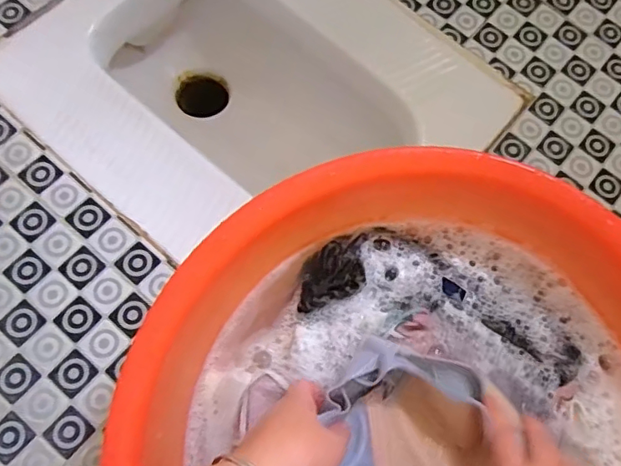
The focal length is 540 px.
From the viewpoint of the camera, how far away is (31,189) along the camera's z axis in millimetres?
584

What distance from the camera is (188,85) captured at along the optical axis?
2.607 ft

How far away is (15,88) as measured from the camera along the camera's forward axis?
638mm

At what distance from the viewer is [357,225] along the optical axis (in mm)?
501

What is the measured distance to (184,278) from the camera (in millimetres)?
413

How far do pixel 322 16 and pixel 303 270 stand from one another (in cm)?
35.3

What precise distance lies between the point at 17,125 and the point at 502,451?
1.885 feet

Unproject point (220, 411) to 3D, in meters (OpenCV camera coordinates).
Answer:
(-0.071, 0.147, 0.465)

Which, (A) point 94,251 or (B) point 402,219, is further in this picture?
(A) point 94,251

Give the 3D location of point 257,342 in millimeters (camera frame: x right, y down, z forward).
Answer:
(-42, 93, 471)

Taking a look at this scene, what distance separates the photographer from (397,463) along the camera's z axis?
0.446 metres

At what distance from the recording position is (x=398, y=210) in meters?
0.490

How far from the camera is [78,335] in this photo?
54.3cm

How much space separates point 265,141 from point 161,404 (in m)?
0.487

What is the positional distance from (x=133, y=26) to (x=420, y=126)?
0.378 metres

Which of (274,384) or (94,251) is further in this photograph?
(94,251)

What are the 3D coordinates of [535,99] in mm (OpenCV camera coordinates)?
(266, -157, 611)

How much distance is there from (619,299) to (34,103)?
627mm

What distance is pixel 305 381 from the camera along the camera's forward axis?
1.468 feet

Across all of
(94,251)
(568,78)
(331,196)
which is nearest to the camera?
(331,196)

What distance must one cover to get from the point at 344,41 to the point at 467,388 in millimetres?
433

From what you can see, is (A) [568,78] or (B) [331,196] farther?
(A) [568,78]

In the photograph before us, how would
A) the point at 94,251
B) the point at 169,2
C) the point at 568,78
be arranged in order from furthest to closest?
the point at 169,2 → the point at 568,78 → the point at 94,251
